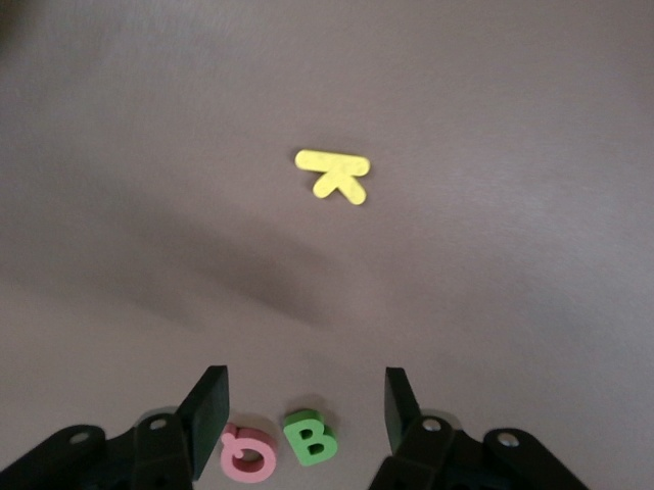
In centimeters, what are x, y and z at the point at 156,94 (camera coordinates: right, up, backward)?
(-7.8, 7.0, -17.8)

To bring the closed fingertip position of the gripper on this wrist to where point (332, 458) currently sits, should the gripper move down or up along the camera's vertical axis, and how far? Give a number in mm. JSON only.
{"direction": "down", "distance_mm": 64}

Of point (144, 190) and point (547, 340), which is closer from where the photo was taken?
point (144, 190)

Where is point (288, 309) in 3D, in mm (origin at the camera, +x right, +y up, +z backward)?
(-22, -32, -208)

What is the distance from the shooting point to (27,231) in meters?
0.194

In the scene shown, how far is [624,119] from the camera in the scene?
185 millimetres

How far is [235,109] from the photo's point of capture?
18.0 centimetres

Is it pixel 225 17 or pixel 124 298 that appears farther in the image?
pixel 124 298

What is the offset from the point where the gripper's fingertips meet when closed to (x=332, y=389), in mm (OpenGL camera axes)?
(12, -17, -59)

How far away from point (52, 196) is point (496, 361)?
0.245 meters

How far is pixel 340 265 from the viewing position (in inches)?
7.96

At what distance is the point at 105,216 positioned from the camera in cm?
19.3

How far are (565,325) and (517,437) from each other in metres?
0.137

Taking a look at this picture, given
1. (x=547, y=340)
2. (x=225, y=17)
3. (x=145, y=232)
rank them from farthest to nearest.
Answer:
(x=547, y=340) > (x=145, y=232) > (x=225, y=17)

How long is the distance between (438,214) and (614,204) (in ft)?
0.292

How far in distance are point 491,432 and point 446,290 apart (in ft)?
0.341

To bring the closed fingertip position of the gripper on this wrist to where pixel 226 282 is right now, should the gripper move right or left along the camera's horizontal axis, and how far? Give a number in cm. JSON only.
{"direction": "left", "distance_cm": 4.3}

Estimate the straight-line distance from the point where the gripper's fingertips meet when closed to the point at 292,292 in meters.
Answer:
0.058

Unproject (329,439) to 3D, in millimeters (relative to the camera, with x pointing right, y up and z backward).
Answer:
(0, -108, -225)

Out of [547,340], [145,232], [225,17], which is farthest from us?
[547,340]

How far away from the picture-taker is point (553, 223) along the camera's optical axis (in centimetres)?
19.9

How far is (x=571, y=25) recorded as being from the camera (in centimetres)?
17.4

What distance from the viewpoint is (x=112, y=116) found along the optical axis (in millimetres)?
180

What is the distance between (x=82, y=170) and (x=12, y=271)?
6.6 cm

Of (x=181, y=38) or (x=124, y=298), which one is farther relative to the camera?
(x=124, y=298)

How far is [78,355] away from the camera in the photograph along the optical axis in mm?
214

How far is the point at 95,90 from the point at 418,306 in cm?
18.6
